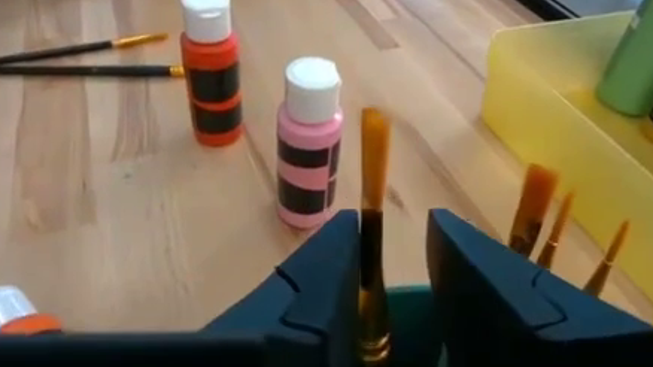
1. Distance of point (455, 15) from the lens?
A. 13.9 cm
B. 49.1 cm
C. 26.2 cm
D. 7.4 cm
B. 49.1 cm
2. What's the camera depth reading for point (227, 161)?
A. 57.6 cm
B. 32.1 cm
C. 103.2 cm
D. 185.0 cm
B. 32.1 cm
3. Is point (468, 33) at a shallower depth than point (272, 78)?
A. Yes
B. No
B. No
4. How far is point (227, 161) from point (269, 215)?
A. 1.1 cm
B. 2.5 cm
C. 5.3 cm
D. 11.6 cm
C. 5.3 cm
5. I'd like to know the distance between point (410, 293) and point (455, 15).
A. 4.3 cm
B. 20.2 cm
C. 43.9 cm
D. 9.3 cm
C. 43.9 cm
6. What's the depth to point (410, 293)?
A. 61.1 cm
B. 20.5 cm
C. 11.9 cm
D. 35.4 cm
C. 11.9 cm
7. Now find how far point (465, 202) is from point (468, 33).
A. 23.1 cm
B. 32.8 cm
A. 23.1 cm
